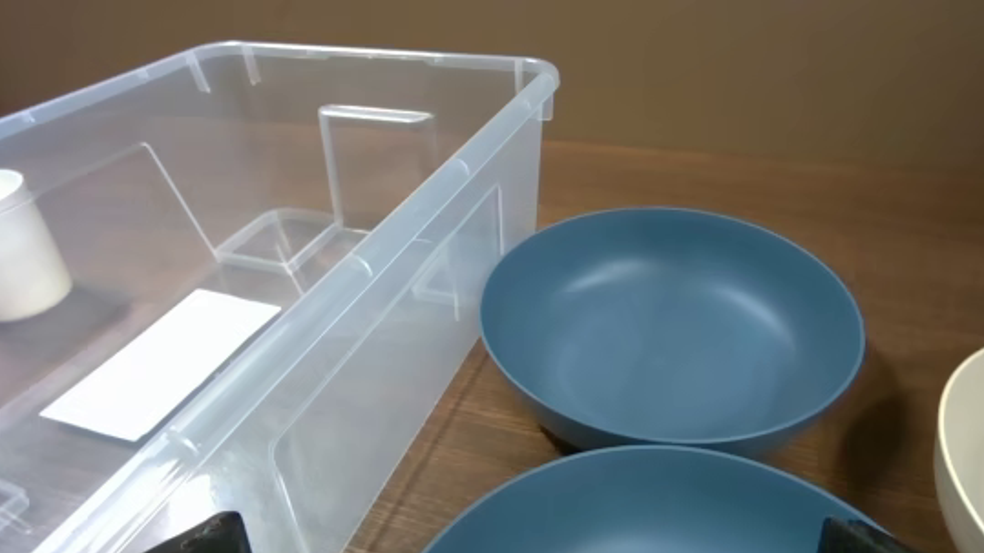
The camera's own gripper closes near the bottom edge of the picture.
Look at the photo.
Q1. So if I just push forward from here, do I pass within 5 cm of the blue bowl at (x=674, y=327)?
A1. nope

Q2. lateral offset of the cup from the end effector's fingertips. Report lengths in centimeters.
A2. 30.4 cm left

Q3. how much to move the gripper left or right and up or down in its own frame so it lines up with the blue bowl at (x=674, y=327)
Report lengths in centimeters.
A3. 7.7 cm right / 8.6 cm down

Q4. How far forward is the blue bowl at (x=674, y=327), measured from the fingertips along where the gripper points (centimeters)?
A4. 27.1 cm

